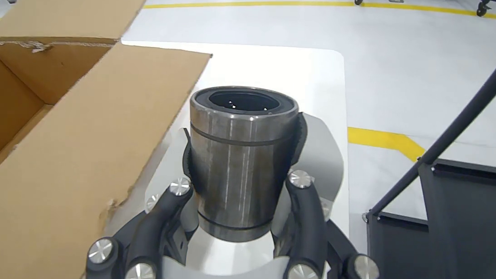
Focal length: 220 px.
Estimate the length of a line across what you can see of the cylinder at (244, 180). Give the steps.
Actual span: about 7.5 cm
Endpoints: (244, 87), (244, 241)
Span in the image = 241 - 87 = 154 px
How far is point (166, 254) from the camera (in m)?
0.07
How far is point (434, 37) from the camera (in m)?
1.41
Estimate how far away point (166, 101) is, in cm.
17.0
